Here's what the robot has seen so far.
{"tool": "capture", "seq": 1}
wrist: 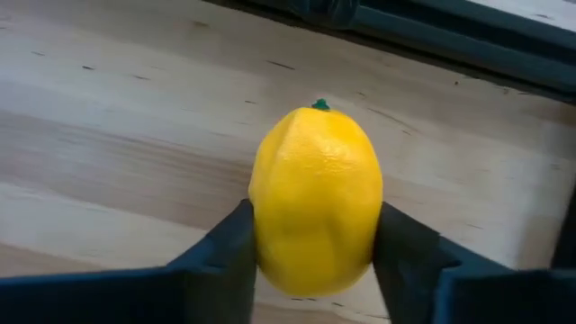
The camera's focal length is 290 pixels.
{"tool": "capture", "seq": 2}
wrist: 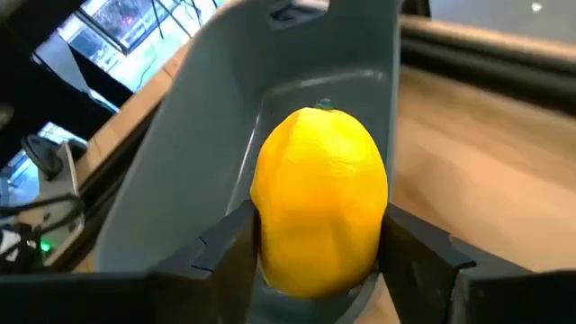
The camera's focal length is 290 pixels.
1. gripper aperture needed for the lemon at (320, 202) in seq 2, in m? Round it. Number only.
0.04
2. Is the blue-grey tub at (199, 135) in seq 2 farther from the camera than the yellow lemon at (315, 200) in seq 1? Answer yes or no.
Yes.
